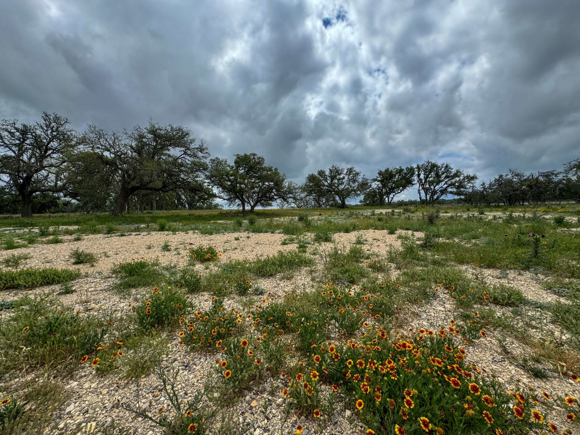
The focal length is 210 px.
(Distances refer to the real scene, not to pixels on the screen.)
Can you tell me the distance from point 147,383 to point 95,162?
2478 centimetres

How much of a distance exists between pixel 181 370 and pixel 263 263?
3.65 metres

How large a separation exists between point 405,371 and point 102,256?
932 centimetres

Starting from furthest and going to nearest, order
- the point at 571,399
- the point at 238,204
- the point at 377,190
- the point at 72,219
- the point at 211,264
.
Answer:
1. the point at 377,190
2. the point at 238,204
3. the point at 72,219
4. the point at 211,264
5. the point at 571,399

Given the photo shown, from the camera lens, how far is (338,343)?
9.85 feet

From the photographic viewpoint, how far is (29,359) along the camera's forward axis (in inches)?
101

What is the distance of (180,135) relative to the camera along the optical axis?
80.8 ft

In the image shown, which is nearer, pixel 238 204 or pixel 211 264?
pixel 211 264

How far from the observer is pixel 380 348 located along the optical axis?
2504mm

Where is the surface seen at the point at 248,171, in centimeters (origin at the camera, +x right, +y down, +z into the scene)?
(-609, -677, 3119)

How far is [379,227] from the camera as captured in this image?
13.8 metres

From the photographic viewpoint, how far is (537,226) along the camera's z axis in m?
10.7

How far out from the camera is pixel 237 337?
292cm

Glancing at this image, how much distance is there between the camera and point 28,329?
9.48 ft

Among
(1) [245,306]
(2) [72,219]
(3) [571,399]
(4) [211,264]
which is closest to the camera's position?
(3) [571,399]

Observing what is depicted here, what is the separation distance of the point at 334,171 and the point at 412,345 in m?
57.7

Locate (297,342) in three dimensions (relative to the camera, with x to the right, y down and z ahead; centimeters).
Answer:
(11, 177, 296)

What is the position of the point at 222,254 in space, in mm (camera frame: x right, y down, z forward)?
(-2475, 1375, 7719)

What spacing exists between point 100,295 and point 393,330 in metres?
5.70

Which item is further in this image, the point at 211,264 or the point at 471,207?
the point at 471,207

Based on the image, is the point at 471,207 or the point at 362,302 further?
the point at 471,207

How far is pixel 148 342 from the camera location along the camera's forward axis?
112 inches

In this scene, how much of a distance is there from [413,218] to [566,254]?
1360 centimetres
